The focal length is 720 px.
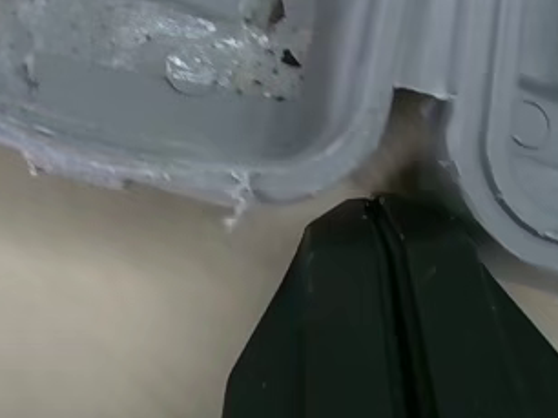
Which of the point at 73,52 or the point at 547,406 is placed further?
the point at 73,52

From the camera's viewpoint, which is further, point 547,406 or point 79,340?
point 79,340

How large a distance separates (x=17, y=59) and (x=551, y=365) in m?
0.077

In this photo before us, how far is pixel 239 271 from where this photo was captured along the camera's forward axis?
108mm

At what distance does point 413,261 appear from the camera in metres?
0.073

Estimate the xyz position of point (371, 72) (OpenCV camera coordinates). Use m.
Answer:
(0.011, -0.017, 0.086)

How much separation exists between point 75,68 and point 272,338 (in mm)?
50

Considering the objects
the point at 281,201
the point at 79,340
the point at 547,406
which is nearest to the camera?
the point at 547,406

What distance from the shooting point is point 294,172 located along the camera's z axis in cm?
8.3

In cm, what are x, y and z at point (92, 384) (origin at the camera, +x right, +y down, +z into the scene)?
(-2.6, 2.4, 10.4)

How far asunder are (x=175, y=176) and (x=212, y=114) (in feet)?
0.060

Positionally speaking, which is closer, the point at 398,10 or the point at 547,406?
the point at 547,406

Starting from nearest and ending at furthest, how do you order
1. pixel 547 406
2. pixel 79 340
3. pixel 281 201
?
pixel 547 406 → pixel 281 201 → pixel 79 340

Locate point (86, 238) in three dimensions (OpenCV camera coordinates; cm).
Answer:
(-2.8, 0.4, 10.8)

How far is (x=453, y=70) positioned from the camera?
8.7 cm

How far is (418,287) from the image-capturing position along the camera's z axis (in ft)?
0.228

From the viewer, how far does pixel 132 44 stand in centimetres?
10.0

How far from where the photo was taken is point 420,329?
65 mm

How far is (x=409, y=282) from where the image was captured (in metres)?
0.071

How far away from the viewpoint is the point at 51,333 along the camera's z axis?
0.105 m

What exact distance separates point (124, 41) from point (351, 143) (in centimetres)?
3.7

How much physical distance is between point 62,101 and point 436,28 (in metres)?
0.050
